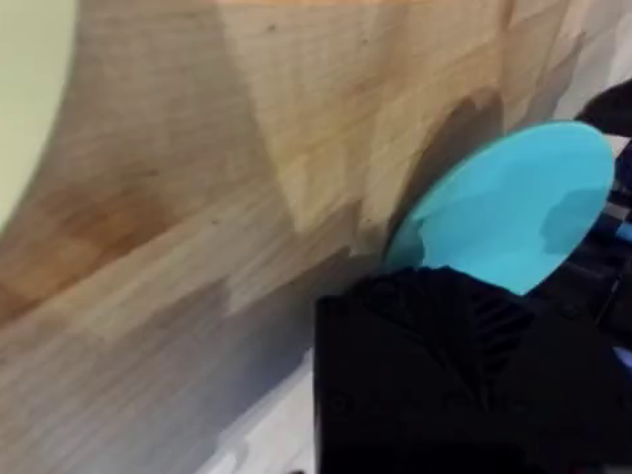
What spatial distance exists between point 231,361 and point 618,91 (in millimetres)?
262

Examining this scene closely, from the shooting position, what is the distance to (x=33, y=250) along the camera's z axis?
76 mm

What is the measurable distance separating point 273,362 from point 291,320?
16 mm

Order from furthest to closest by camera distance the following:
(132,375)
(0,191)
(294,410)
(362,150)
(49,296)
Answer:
(294,410), (362,150), (132,375), (49,296), (0,191)

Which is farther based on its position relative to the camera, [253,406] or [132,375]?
[253,406]

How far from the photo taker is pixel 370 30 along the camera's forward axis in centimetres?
12.3

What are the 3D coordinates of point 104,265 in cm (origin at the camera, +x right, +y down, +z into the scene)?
(-4.0, 0.5, 8.9)

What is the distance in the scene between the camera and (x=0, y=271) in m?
0.07

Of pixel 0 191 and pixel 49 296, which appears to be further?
pixel 49 296

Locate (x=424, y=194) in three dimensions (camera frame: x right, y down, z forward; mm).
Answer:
(41, -16, 185)

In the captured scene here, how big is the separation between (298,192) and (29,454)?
8.3cm

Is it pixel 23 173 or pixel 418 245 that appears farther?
pixel 418 245

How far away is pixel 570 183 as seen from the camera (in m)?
0.20

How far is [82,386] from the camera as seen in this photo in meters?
0.10

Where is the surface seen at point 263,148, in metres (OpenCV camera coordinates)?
(-0.012, -0.020, 0.110)

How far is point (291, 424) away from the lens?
195 millimetres

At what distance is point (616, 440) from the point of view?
0.10 meters

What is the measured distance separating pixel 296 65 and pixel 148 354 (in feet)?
0.24

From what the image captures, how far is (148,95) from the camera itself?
8.1 centimetres

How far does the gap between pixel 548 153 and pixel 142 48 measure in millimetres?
162

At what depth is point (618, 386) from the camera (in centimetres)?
13.6

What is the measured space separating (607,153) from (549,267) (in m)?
0.06

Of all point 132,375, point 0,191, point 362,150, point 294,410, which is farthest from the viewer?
point 294,410
